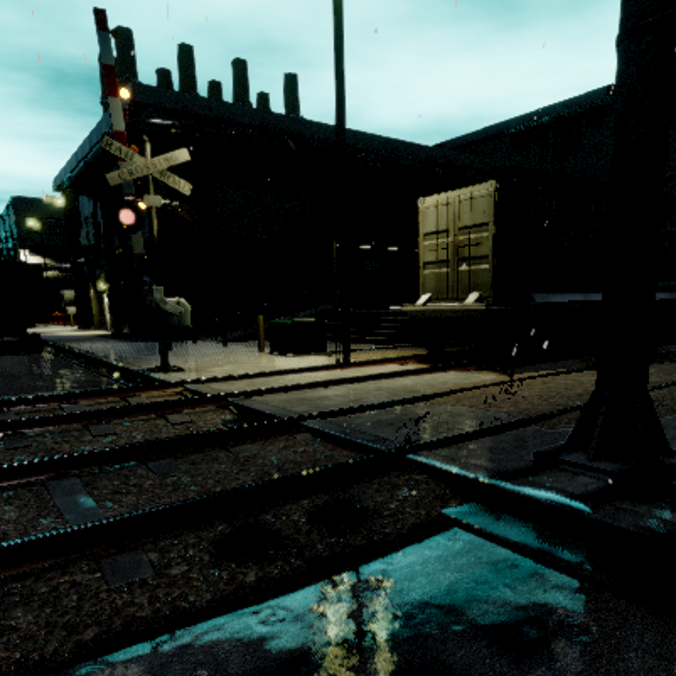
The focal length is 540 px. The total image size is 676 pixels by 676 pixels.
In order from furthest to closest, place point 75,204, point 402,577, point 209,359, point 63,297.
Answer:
1. point 63,297
2. point 75,204
3. point 209,359
4. point 402,577

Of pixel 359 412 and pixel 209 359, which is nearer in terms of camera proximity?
pixel 359 412

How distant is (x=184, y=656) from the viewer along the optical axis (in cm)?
264

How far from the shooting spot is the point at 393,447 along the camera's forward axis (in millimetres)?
5555

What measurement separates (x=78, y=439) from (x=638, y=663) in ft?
22.7

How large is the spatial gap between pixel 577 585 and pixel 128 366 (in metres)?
13.2

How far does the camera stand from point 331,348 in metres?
19.8

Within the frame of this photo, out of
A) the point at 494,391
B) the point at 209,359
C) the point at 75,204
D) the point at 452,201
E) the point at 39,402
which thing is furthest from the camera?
the point at 75,204

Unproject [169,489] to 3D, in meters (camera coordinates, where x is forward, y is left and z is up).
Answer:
(4.97, 1.56, -1.44)

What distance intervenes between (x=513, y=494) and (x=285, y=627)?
2.17m

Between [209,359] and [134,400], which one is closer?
[134,400]

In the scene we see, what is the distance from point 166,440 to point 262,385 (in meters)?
4.63

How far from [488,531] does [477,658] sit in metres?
1.44

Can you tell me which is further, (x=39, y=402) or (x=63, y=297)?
(x=63, y=297)

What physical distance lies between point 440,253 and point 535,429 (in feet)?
26.7

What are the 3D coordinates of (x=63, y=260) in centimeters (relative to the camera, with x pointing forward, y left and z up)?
(7288, 3471, 913)

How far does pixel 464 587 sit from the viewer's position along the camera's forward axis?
3201 millimetres

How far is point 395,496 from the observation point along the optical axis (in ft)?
14.9

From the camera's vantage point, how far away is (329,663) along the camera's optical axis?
2529 millimetres

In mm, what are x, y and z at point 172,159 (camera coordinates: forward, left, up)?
(13119, 3678, 3896)

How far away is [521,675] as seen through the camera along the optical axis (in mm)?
2364

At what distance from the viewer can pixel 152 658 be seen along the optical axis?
2.64m

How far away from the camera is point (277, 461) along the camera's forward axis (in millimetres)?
5735
